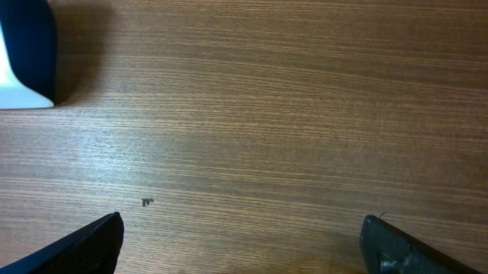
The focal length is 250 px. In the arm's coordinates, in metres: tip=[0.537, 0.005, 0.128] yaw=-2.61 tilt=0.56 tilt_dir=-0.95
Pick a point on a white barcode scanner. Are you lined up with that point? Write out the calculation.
White barcode scanner: at (27, 23)
Where the gripper would land: (250, 193)
Error right in the picture ~ -0.198 m
Error up in the picture ~ 0.147 m
Picture right, in the arm's axes = (cos(yaw), sin(yaw)) = (cos(-2.61), sin(-2.61)) = (-0.862, -0.507)
Picture up, in the arm's axes = (-sin(yaw), cos(yaw)) = (0.507, -0.862)
Move = error right * picture right + error up * picture up = -0.198 * (-0.862, -0.507) + 0.147 * (0.507, -0.862) = (0.245, -0.026) m
Goal = tip + move = (0.537, 0.005) + (0.245, -0.026) = (0.782, -0.021) m
Length of the move = sqrt(0.245**2 + (-0.026)**2) = 0.246 m
Lined up (within 0.02 m)? 0.246 >= 0.02, so no
